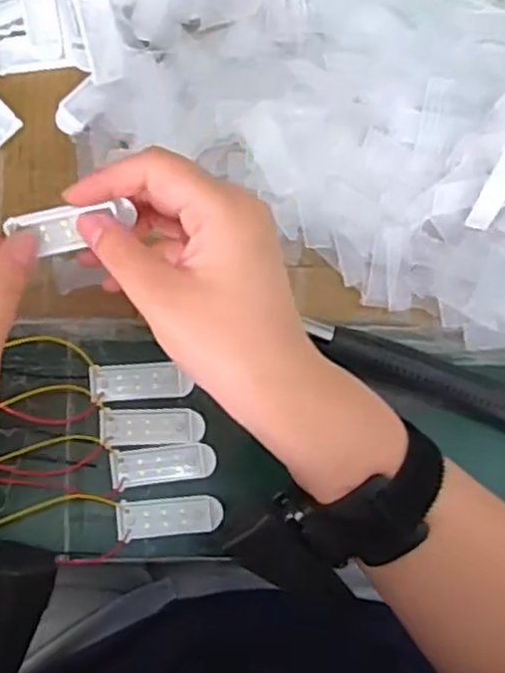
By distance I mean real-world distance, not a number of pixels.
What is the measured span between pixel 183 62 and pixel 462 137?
16.2cm

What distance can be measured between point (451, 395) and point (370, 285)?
81mm

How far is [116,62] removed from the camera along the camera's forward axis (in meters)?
0.415

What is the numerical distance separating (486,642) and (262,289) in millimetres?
183

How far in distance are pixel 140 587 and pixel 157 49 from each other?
0.359 m

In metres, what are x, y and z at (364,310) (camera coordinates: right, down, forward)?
(0.063, -0.012, 0.433)

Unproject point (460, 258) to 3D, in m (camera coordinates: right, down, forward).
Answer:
(0.117, -0.042, 0.438)

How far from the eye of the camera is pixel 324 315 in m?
0.437

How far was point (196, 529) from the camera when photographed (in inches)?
14.54

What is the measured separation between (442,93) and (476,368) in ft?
0.520

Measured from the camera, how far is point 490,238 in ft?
1.461

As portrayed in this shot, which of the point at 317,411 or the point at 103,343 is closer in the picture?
the point at 317,411

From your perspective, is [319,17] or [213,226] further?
[319,17]

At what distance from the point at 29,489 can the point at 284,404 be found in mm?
164

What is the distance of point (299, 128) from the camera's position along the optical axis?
398 millimetres

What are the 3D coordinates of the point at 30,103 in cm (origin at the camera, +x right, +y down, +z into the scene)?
(-13.5, -13.6, 41.9)

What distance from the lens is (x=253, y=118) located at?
0.393 meters

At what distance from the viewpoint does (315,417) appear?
0.297 m

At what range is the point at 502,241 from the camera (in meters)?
0.446

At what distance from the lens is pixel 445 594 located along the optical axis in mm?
323

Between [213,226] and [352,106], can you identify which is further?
[352,106]
